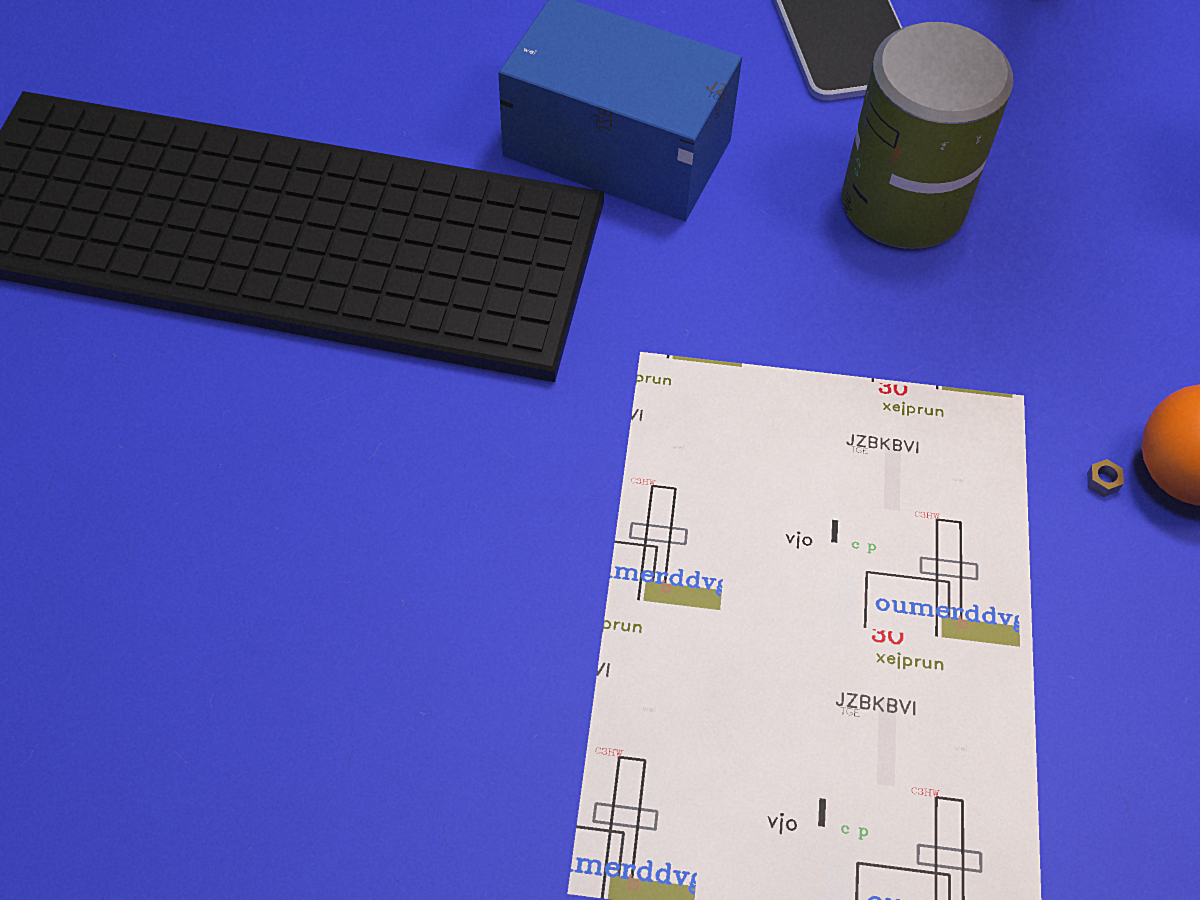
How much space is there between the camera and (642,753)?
679mm

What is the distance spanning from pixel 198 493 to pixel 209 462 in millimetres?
19

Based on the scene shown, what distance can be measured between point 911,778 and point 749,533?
146 mm

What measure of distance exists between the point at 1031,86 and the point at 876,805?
0.483m

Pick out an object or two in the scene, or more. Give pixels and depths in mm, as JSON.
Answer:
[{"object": "box", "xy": [618, 106], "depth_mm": 801}, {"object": "keyboard", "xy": [293, 234], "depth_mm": 815}]

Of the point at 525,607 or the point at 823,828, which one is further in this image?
the point at 525,607

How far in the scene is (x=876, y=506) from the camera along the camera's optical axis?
751 millimetres

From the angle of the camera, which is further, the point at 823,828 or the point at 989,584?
the point at 989,584

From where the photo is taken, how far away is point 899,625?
0.716m

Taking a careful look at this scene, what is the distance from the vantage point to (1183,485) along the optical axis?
72.6 centimetres

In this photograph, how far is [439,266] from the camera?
80.6 cm

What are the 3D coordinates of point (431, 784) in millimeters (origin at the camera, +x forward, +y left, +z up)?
(670, 78, -154)

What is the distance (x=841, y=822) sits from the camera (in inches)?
26.15

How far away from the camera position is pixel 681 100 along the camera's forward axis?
2.638 feet

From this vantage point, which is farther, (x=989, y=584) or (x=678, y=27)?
(x=678, y=27)

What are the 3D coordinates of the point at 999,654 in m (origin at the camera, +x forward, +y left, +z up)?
(0.709, -0.195, -0.100)

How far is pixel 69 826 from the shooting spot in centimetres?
65.6

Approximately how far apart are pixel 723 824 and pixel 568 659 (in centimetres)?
10.8
